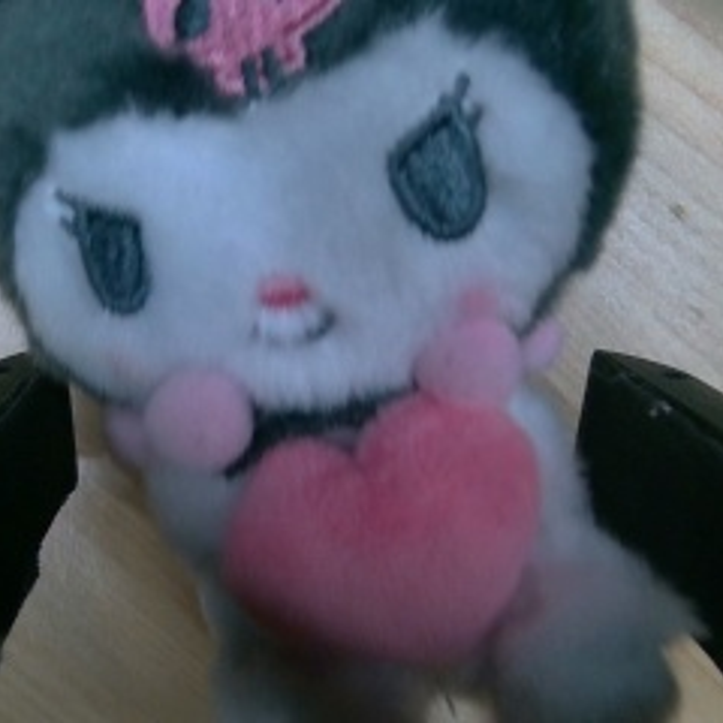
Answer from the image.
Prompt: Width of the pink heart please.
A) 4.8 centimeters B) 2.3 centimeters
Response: B)

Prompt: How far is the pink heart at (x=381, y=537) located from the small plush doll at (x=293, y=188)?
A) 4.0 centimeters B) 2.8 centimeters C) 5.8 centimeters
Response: B)

